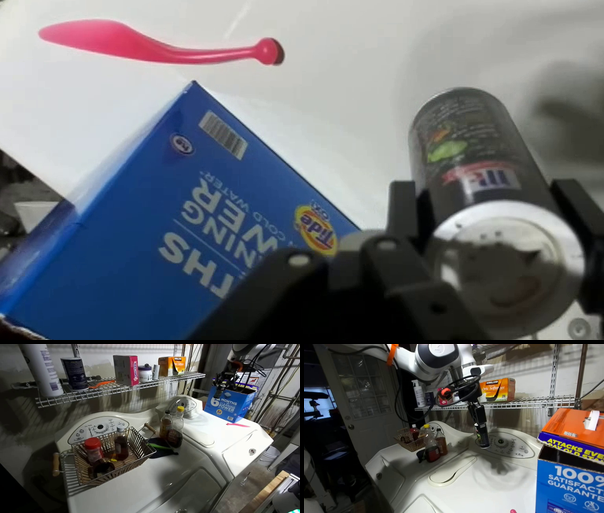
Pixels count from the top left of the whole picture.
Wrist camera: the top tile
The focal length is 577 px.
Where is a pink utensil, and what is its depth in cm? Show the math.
Position in the image: (149, 43)
Opposite edges: (39, 31), (283, 58)
Size in the image = √((283 − 39)² + (58 − 31)²) = 245 px
Physical size ≈ 19.4 cm
Depth = focal length × physical size ÷ size in the image = 577 × 19.4 ÷ 245 = 45.7 cm
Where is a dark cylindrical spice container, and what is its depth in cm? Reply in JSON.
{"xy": [468, 136], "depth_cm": 17.2}
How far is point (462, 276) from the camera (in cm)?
14.5
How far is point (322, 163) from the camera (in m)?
0.482
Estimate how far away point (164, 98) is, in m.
0.463
